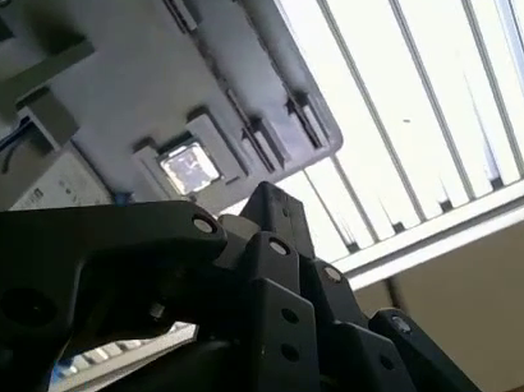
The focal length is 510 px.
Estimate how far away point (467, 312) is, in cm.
139.2
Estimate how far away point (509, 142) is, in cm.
36.5
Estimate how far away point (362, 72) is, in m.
0.343
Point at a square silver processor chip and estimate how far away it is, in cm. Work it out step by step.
Location: (188, 166)
Endpoints: (176, 147), (202, 188)
Span in the image = sqrt((202 - 176)**2 + (188 - 147)**2) = 49 px
True span ~ 3.5 cm
Distance from the camera = focal length * true span / span in the image = 510 * 3.5 / 49 = 36.4 cm
